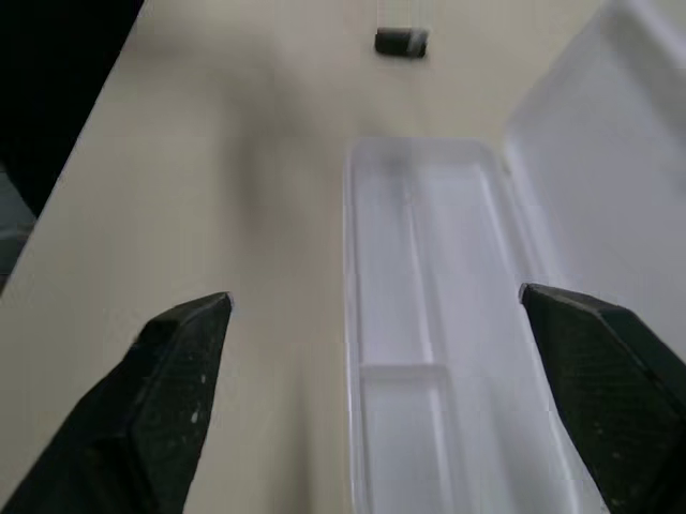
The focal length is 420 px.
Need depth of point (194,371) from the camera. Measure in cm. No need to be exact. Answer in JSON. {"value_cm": 8}
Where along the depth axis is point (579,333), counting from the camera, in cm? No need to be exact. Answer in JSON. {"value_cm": 8}
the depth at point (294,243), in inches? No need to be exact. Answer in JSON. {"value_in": 8}
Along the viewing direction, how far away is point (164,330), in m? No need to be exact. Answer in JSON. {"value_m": 0.07}
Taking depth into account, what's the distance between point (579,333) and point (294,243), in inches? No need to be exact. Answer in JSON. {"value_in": 6}
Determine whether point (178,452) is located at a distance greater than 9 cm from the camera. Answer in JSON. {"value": false}
